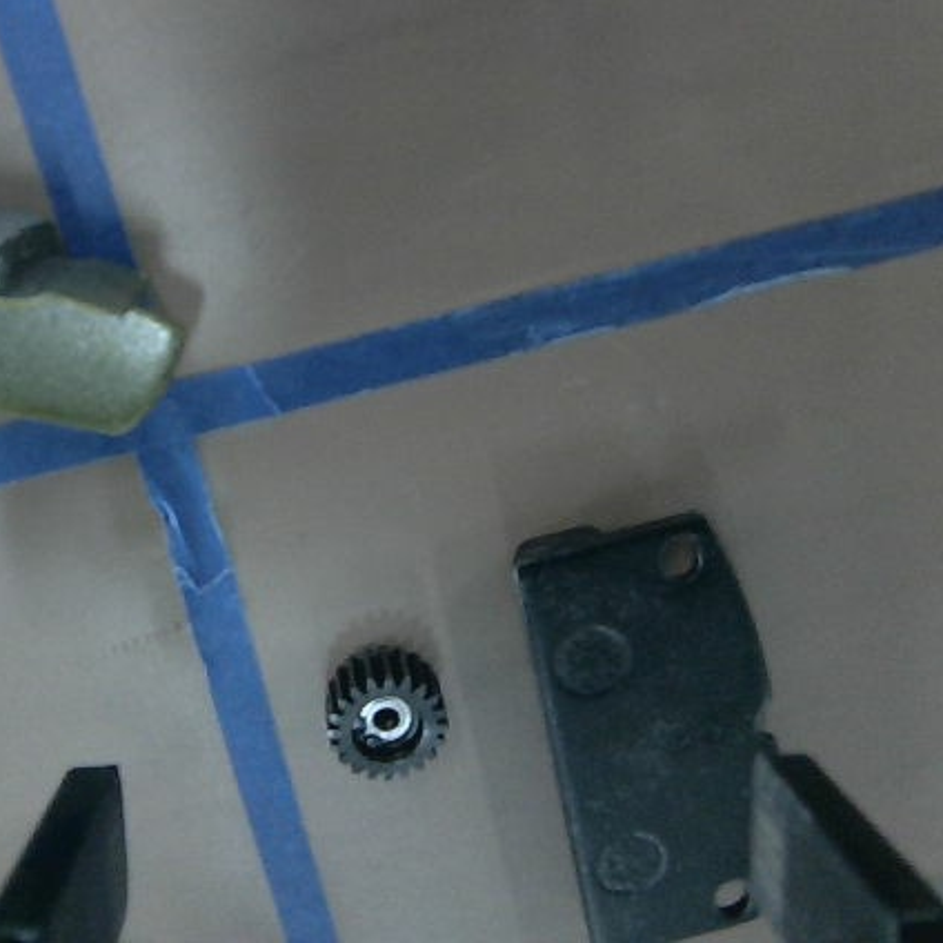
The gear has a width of 2.1 centimeters.
